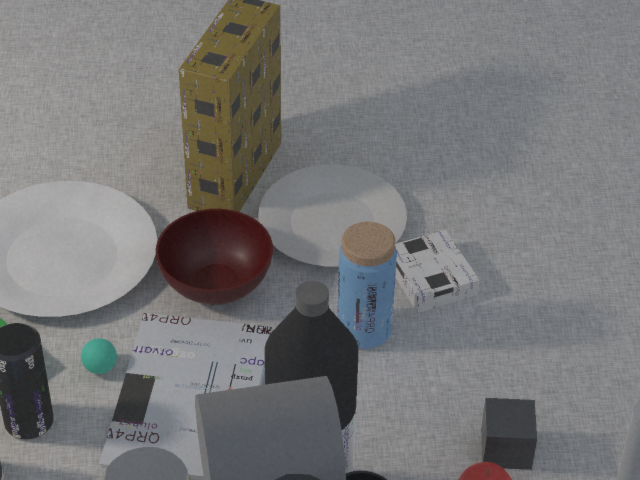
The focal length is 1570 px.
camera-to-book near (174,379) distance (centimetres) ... 173
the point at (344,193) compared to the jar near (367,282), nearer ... jar near (367,282)
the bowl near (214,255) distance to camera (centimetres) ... 187
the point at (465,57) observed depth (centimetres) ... 216
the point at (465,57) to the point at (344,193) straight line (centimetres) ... 33
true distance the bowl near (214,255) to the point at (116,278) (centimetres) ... 12
